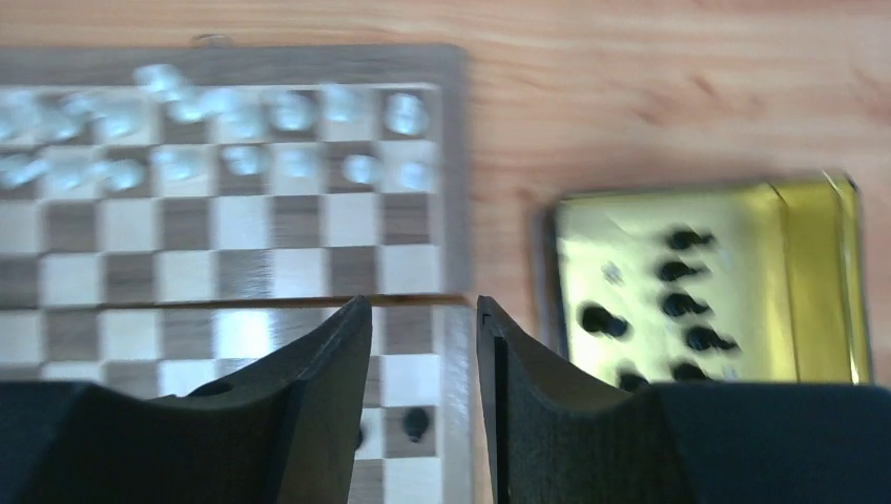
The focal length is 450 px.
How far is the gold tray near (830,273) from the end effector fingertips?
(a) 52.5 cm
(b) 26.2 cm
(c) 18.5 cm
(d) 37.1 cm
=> b
